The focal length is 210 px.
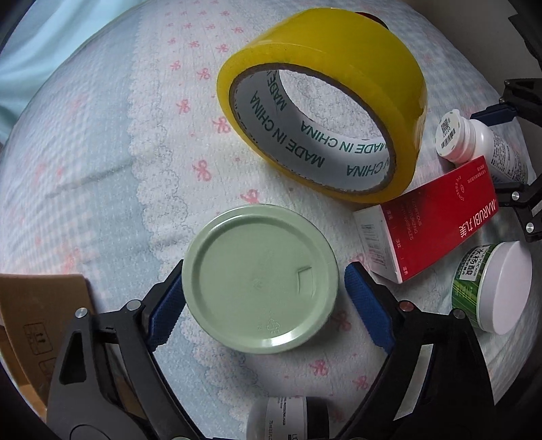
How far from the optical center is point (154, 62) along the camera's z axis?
0.157 meters

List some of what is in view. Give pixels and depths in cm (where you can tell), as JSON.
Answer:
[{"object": "red box", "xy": [437, 223], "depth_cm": 8.1}, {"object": "pale green round jar", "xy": [260, 285], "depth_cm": 8.1}, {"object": "yellow tape roll", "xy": [325, 102], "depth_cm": 13.6}, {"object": "cardboard box", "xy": [30, 325]}, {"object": "white-lidded green jar", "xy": [491, 288]}]

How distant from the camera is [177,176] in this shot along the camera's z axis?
0.431ft

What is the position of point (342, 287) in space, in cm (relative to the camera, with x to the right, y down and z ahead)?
(4.3, 4.9, 11.4)

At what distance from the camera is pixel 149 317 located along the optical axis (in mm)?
63

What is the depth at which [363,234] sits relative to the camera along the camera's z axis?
11.4cm

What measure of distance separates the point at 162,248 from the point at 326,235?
106 millimetres

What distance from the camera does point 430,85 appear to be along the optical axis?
0.134 meters

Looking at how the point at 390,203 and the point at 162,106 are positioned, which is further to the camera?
the point at 162,106

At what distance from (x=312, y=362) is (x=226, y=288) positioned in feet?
0.276

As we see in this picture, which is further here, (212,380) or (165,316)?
(212,380)

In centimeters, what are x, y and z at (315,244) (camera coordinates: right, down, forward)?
(1.8, 1.5, 8.2)

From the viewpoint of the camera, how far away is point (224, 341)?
7.7 cm

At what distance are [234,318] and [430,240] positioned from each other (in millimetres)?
100

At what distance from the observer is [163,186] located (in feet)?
0.429

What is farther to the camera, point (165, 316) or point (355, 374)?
point (355, 374)

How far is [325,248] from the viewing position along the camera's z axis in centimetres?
8.2

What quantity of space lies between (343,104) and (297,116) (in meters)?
0.042
